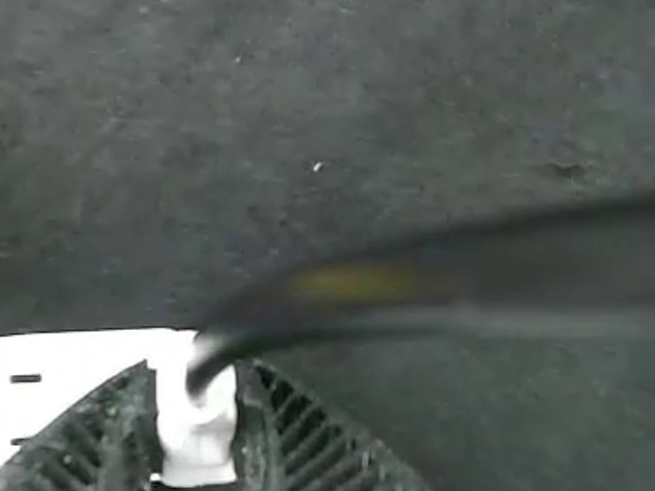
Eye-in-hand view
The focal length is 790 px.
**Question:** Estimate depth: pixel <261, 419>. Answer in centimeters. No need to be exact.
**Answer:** 11 centimeters

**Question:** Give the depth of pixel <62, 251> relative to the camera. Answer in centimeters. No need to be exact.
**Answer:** 17 centimeters

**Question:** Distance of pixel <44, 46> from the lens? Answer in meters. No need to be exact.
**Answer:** 0.18 meters

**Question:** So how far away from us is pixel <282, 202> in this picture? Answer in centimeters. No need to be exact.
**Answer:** 18 centimeters

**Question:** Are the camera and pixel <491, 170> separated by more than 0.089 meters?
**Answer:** yes

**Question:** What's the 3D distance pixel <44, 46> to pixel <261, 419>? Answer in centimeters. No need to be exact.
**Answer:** 11 centimeters

